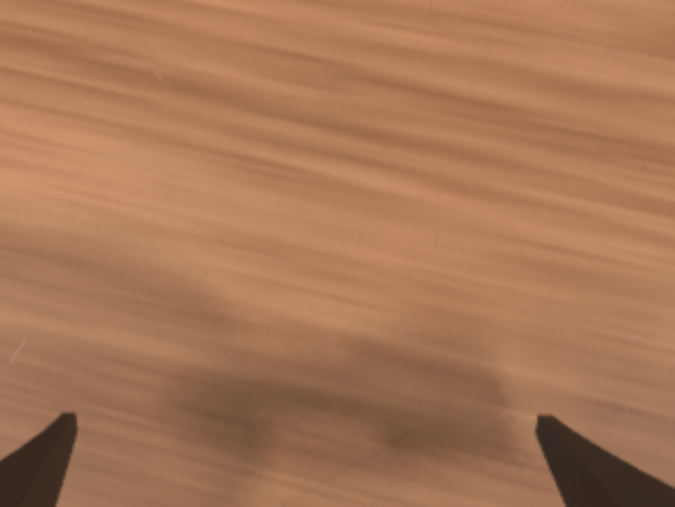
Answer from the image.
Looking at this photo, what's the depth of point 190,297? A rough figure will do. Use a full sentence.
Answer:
Looking through the camera, point 190,297 is about 19 centimeters away.
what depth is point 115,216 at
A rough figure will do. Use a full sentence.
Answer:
Seen from the camera, point 115,216 lies at a depth of 20 centimeters.
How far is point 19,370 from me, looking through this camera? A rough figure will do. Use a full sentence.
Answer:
Point 19,370 has a depth from the camera of 19 centimeters.
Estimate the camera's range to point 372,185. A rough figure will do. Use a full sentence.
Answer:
The camera depth at point 372,185 is 20 centimeters.
